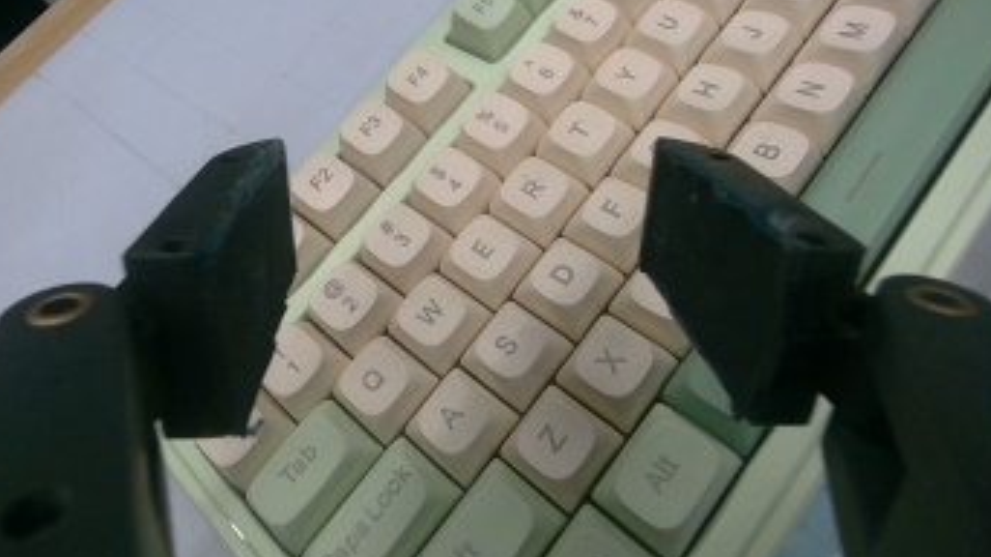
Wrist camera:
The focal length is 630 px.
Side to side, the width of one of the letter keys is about 1.7 cm.
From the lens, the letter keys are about 14.2 cm away.
